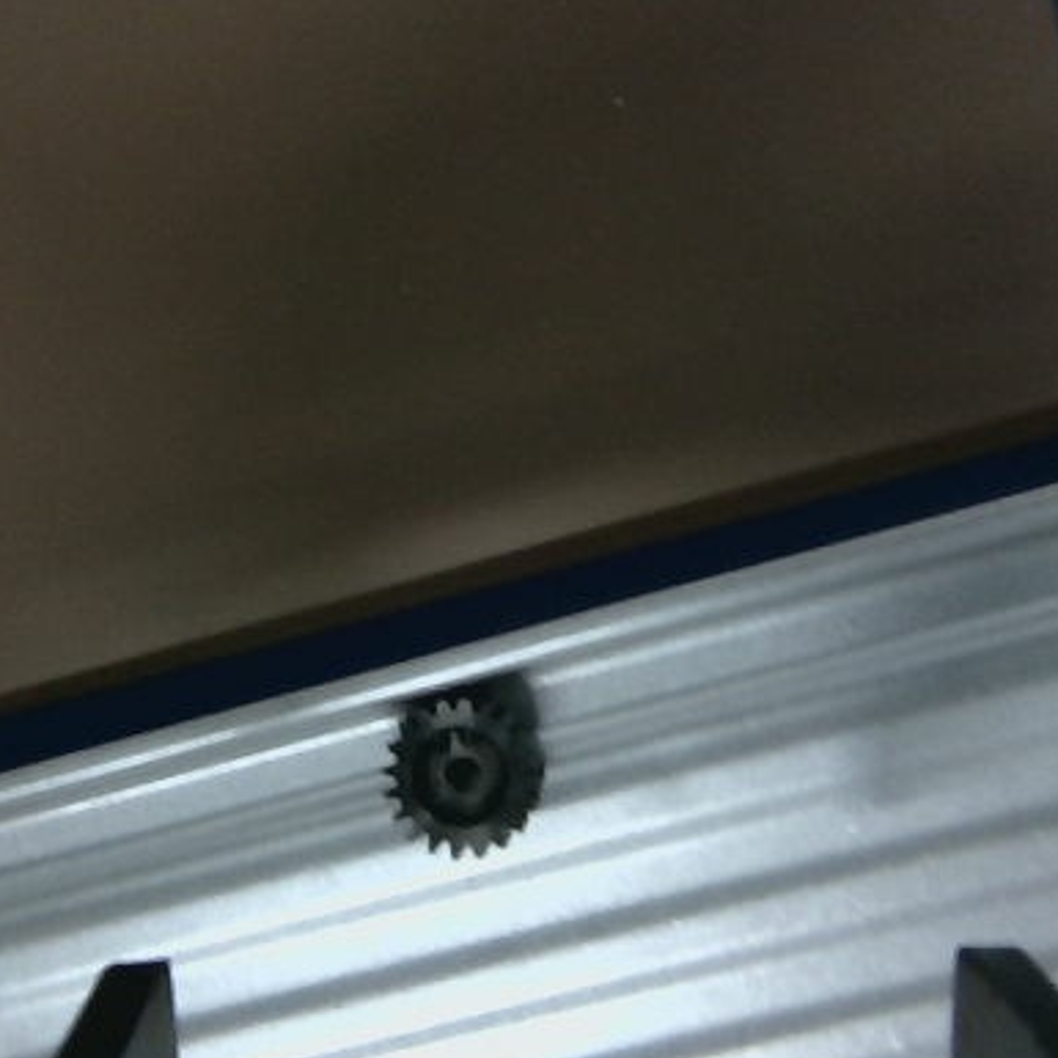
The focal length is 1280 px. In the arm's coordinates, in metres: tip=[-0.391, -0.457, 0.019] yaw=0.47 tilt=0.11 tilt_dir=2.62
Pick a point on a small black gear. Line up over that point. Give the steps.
Small black gear: at (471, 765)
Spot straight below the gripper: (554, 919)
Gap right in the picture ≈ -0.011 m
Gap up in the picture ≈ 0.025 m
Picture right, in the arm's axes = (cos(yaw), sin(yaw)) = (cos(0.47), sin(0.47)) = (0.892, 0.453)
Picture up, in the arm's axes = (-sin(yaw), cos(yaw)) = (-0.453, 0.892)
Move = gap right × picture right + gap up × picture up = -0.011 × (0.892, 0.453) + 0.025 × (-0.453, 0.892) = (-0.021, 0.017) m
Target = tip + move = (-0.391, -0.457) + (-0.021, 0.017) = (-0.412, -0.440) m
Length of the move = √((-0.021)² + 0.017²) = 0.027 m
Lined up before moving (within 0.02 m)? 0.027 ≥ 0.02, so no
